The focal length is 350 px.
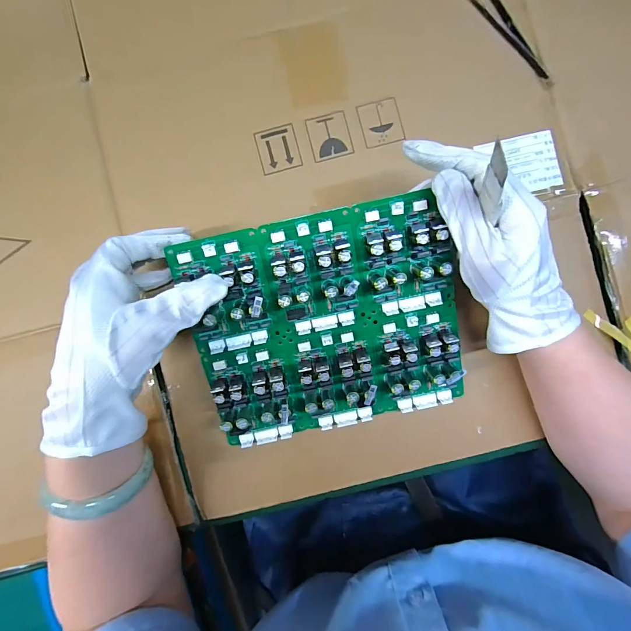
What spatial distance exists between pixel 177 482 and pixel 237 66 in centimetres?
37.8

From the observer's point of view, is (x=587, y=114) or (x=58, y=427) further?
(x=587, y=114)

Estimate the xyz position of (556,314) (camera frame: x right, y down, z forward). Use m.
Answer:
(0.165, -0.001, 0.242)

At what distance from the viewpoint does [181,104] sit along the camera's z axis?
321 millimetres

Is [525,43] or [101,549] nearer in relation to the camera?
[101,549]

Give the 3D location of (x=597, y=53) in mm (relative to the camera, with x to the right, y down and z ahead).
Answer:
(241, -223, 301)

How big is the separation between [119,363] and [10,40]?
0.336 m

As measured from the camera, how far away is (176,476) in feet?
1.027

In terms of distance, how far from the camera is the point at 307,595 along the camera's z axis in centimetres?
30.3

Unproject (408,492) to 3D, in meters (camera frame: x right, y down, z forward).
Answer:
(0.109, 0.206, 0.412)

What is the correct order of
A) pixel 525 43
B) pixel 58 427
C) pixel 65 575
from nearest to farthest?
pixel 58 427 → pixel 65 575 → pixel 525 43

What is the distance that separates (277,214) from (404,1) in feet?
0.738

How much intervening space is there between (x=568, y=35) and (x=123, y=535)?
1.762 ft

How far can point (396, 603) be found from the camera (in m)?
0.273

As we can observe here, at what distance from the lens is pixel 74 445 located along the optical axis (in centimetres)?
21.0

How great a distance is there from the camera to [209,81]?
0.321 meters

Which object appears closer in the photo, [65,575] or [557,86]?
[65,575]

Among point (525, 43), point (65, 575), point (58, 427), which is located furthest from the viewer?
point (525, 43)

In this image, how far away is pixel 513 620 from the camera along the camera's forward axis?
0.797ft

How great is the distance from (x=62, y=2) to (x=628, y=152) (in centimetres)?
52.6

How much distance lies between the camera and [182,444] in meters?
0.314

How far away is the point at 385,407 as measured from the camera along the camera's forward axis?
30.7 centimetres

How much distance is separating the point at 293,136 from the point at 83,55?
21.0cm
